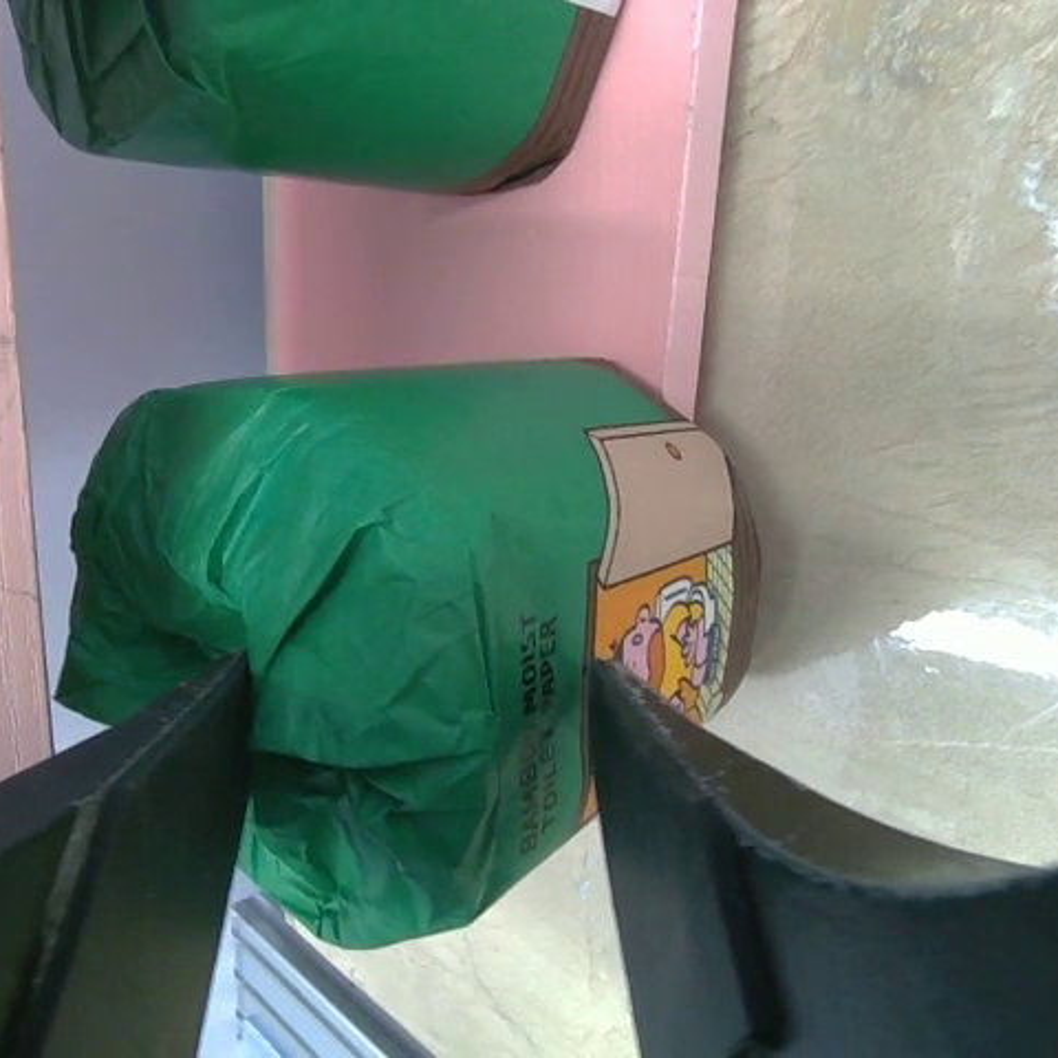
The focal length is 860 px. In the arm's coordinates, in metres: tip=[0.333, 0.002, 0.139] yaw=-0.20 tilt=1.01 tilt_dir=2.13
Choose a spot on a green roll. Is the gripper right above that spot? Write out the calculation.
Green roll: at (395, 93)
Spot straight below the gripper: (422, 677)
Offset right in the image ≈ -0.041 m
Offset up in the image ≈ 0.109 m
Image right, in the arm's axes = (cos(yaw), sin(yaw)) = (cos(-0.20), sin(-0.20)) = (0.980, -0.199)
Image up, in the arm's axes = (-sin(yaw), cos(yaw)) = (0.199, 0.980)
Move = offset right × image right + offset up × image up = -0.041 × (0.980, -0.199) + 0.109 × (0.199, 0.980) = (-0.018, 0.115) m
Goal = tip + move = (0.333, 0.002) + (-0.018, 0.115) = (0.315, 0.117) m
Distance to move = √((-0.018)² + 0.115²) = 0.116 m
Lined up (within 0.02 m)? 0.116 ≥ 0.02, so no
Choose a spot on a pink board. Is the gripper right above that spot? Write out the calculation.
Pink board: at (585, 263)
Spot straight below the gripper: (422, 677)
Offset right in the image ≈ -0.044 m, after correcting for the viewing angle (in raw pixels, the point is right of the landing spot)
Offset up in the image ≈ 0.082 m
Image right, in the arm's axes = (cos(yaw), sin(yaw)) = (cos(-0.20), sin(-0.20)) = (0.980, -0.199)
Image up, in the arm's axes = (-sin(yaw), cos(yaw)) = (0.199, 0.980)
Move = offset right × image right + offset up × image up = -0.044 × (0.980, -0.199) + 0.082 × (0.199, 0.980) = (-0.027, 0.089) m
Goal = tip + move = (0.333, 0.002) + (-0.027, 0.089) = (0.306, 0.091) m
Distance to move = √((-0.027)² + 0.089²) = 0.093 m
Lined up (within 0.02 m)? 0.093 ≥ 0.02, so no
